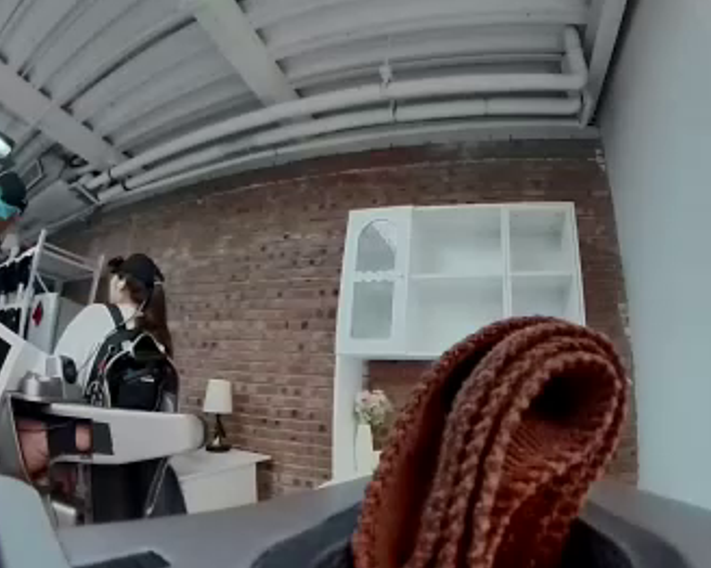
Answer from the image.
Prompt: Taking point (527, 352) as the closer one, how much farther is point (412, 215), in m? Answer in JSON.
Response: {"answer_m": 1.40}

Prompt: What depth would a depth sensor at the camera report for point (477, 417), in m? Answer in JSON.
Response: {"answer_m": 0.06}

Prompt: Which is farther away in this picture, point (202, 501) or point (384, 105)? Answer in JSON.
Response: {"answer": "point (384, 105)"}

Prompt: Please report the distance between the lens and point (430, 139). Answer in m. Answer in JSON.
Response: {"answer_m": 1.94}

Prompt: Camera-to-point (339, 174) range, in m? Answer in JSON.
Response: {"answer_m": 2.13}

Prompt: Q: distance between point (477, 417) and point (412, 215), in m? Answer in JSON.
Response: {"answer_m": 1.46}

